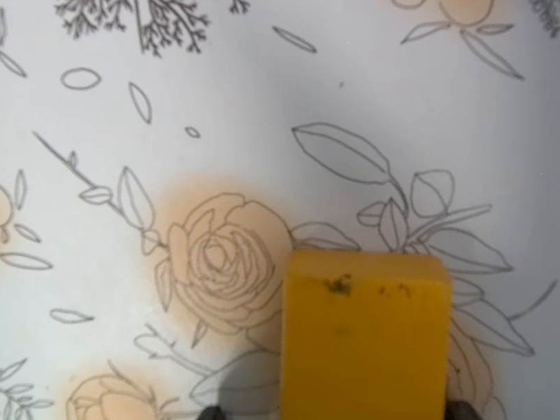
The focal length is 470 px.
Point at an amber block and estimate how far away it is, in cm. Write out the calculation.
Pixel: (360, 380)
Endpoints: (280, 413), (443, 419)
Size in the image = sqrt((443 - 280)**2 + (419 - 413)**2) = 163 px
Actual size ~ 2.9 cm
Distance from the camera = focal length * actual size / size in the image = 470 * 2.9 / 163 = 8.4 cm
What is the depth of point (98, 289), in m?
0.096
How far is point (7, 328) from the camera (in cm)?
9.7
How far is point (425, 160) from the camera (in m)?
0.094
